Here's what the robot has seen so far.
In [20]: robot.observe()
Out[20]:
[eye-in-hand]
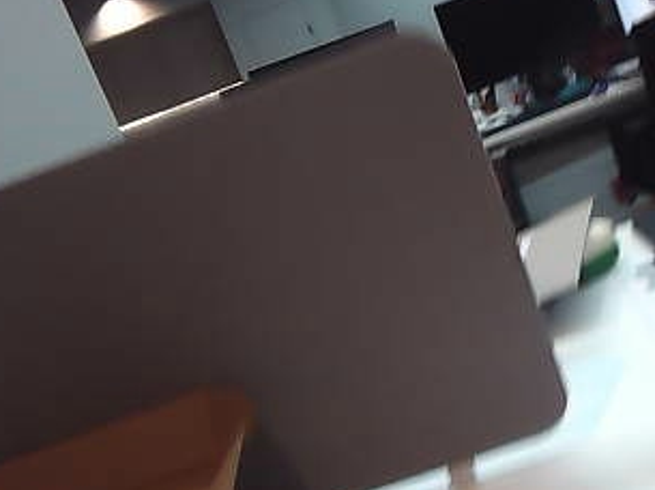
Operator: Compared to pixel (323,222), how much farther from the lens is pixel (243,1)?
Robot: around 4962mm
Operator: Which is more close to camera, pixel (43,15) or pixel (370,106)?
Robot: pixel (370,106)
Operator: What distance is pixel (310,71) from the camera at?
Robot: around 700mm
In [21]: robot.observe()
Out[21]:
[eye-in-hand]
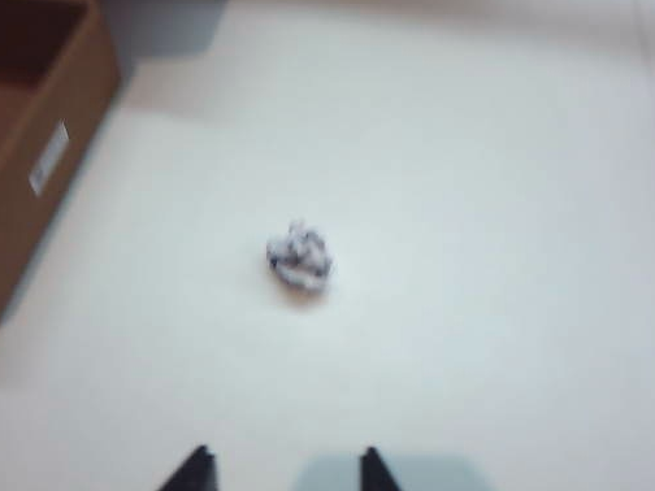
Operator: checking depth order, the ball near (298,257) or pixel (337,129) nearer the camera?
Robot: the ball near (298,257)
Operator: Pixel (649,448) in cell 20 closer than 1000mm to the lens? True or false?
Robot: true
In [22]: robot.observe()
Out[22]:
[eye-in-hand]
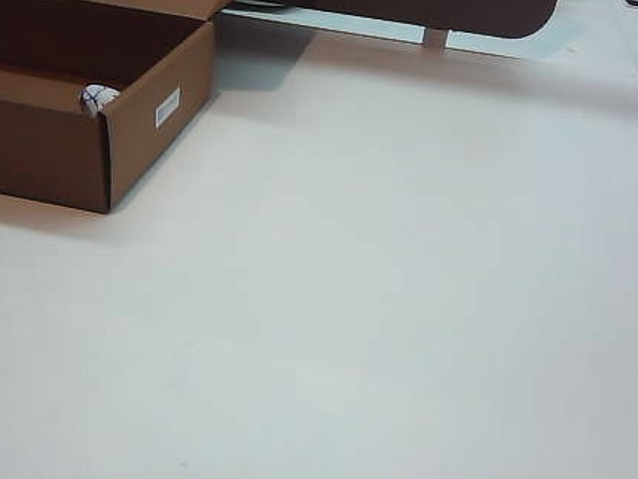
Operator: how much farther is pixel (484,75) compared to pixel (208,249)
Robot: around 277mm
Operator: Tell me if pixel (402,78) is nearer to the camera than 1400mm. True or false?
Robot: true
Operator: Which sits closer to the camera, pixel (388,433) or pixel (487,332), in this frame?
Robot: pixel (388,433)
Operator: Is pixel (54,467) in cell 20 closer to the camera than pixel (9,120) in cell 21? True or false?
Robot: false
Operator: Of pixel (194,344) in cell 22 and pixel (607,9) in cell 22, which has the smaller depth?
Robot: pixel (194,344) in cell 22
